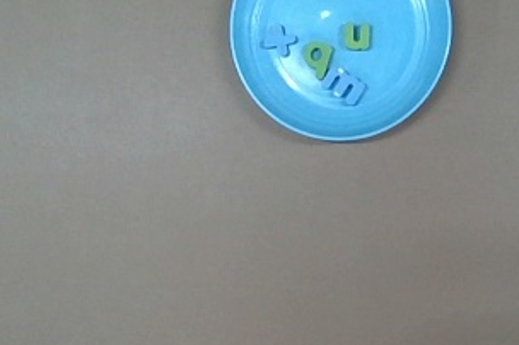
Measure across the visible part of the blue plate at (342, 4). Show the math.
Actual size: about 19.9 cm
Edge pixels: (231, 28), (451, 28)
Size in the image = 451 - 231 = 220 px
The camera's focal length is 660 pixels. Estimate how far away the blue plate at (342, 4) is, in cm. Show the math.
Distance from the camera = focal length * actual size / size in the image = 660 * 19.9 / 220 = 59.7 cm
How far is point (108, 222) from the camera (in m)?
0.651
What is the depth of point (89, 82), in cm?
63.5
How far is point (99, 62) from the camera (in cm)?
63.3
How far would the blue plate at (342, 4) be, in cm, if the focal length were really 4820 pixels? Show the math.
Distance from the camera = focal length * actual size / size in the image = 4820 * 19.9 / 220 = 436.0 cm
